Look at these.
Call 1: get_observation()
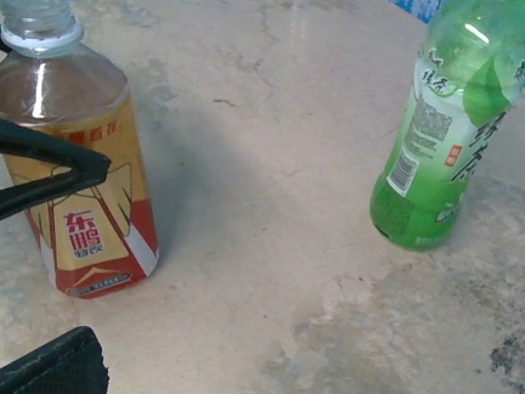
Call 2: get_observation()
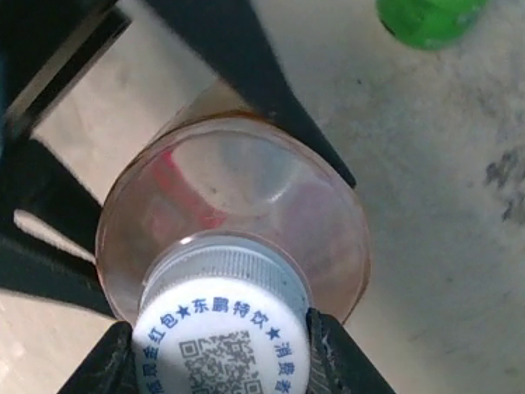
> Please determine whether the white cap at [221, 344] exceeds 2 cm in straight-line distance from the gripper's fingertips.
No
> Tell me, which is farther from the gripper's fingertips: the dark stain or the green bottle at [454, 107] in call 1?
The dark stain
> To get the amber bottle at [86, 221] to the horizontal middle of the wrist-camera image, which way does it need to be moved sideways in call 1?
Right
